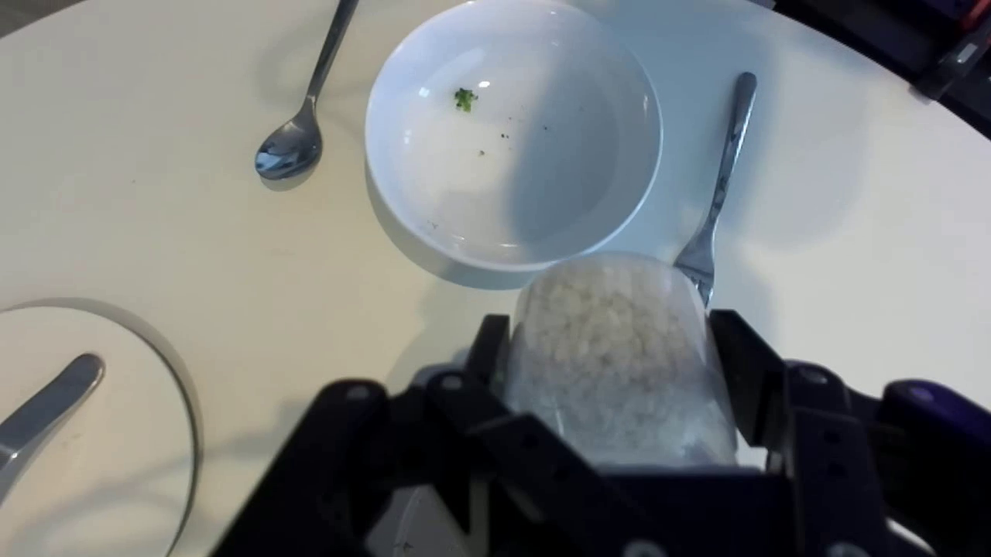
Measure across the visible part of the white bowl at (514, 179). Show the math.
Physical size ≈ 17.8 cm
Opposite edges: (365, 135), (661, 135)
Apparent size = 661 - 365 = 296 px
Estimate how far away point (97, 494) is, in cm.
33.6
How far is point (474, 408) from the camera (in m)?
0.11
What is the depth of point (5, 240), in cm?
38.4
